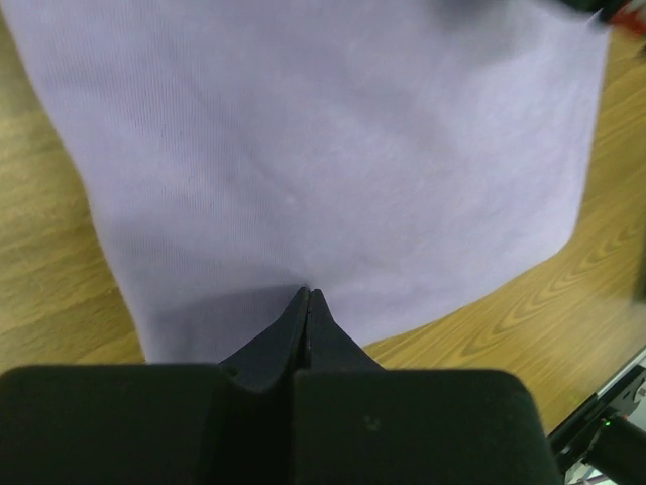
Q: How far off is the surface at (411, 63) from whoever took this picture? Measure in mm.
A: The camera is 155 millimetres from the surface at (411, 63).
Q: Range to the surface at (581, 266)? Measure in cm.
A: Depth: 29.9 centimetres.
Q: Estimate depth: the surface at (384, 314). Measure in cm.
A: Maybe 19.5 centimetres.
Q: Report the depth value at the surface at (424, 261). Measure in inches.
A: 7.7 inches or so.
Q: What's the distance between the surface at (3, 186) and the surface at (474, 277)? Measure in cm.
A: Just about 21.3 centimetres.
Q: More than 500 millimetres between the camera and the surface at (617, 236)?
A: No.
